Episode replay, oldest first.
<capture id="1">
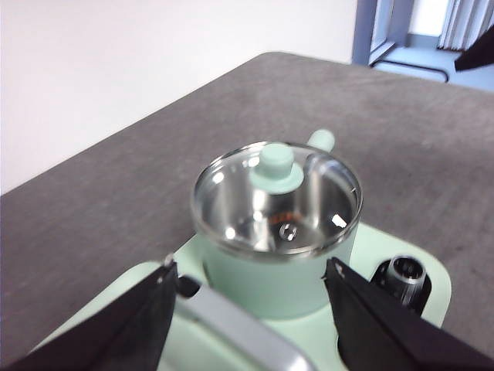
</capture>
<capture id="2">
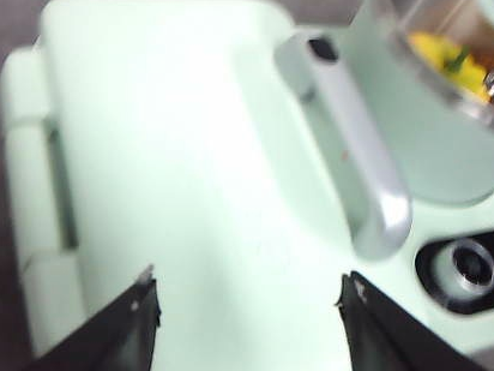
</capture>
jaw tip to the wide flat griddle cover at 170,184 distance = 6.2 inches
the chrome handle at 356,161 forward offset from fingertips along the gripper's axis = 6.2 inches
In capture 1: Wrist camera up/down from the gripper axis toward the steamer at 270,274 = Down
